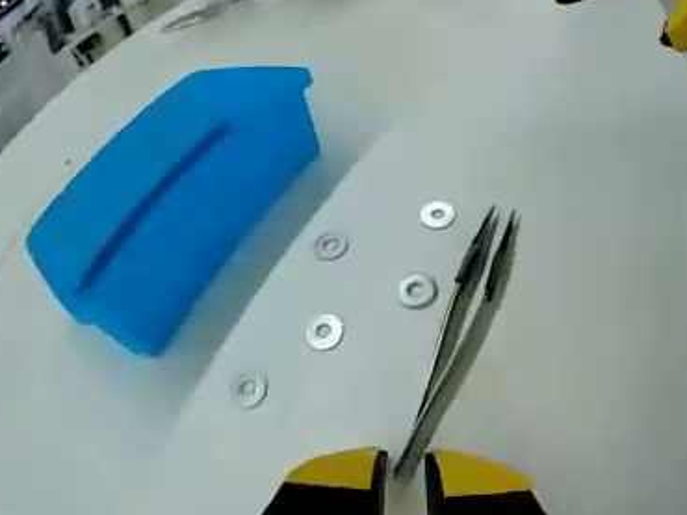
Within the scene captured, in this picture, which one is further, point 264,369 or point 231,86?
point 231,86

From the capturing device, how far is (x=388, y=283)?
0.167 m

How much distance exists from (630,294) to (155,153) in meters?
0.289

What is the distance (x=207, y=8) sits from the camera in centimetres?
67.6

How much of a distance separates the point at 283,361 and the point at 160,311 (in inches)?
2.50

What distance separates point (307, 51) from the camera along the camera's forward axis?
1.157ft

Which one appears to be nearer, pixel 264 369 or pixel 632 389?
pixel 632 389

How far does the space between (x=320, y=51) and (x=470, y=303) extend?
303 millimetres

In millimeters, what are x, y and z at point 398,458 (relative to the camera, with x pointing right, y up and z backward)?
(17, -70, -123)

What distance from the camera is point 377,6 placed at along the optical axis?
1.323 ft

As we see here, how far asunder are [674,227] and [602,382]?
0.094 metres

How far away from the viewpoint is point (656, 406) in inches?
4.02

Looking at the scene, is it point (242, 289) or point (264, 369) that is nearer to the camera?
point (264, 369)

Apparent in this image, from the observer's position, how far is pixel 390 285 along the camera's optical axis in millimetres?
166

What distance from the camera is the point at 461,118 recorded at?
22.5 centimetres

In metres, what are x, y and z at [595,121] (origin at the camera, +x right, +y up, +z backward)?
(0.154, 0.087, -0.197)

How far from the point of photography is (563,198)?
0.169 m

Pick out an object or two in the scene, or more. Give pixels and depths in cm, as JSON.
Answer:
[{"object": "tweezers", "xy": [463, 305], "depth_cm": 15.1}, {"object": "washers", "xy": [327, 330], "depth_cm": 16.1}, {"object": "container", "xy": [175, 203], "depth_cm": 16.0}]
